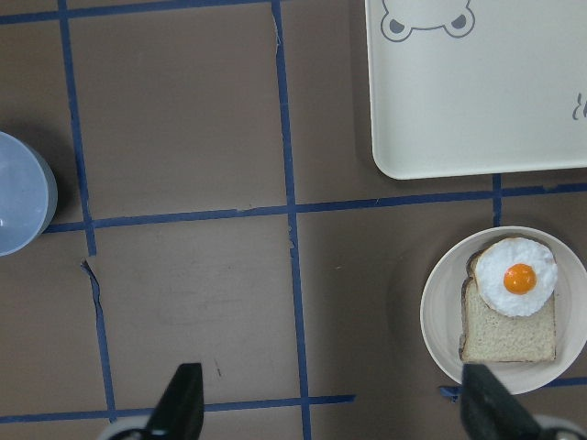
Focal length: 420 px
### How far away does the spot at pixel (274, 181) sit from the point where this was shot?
Approximately 19.7 in.

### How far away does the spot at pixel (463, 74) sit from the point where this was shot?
Approximately 19.1 in.

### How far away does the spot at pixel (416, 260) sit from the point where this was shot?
Approximately 20.1 in.

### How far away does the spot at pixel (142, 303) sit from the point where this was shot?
Approximately 20.4 in.

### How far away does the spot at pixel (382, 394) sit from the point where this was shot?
Approximately 20.8 in.

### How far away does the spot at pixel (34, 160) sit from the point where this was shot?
Approximately 18.0 in.

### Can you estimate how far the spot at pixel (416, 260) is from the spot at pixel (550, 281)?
Approximately 5.9 in.

